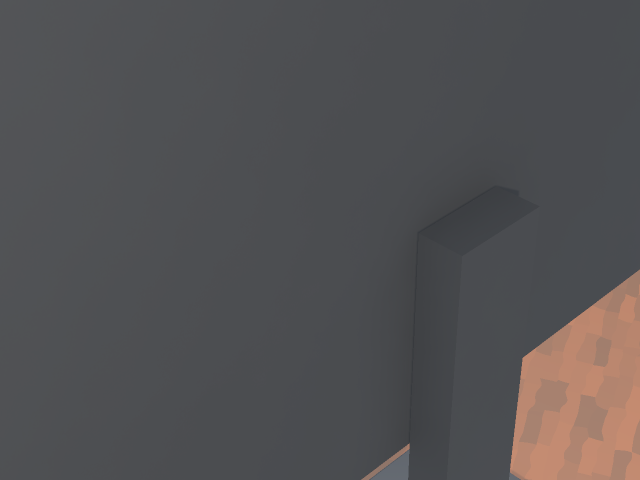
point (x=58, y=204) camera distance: 356 mm
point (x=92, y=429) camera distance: 409 mm
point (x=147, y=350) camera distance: 413 mm
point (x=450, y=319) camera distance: 515 mm
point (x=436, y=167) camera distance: 498 mm
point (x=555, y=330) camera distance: 652 mm
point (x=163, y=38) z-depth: 359 mm
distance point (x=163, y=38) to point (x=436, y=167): 174 mm
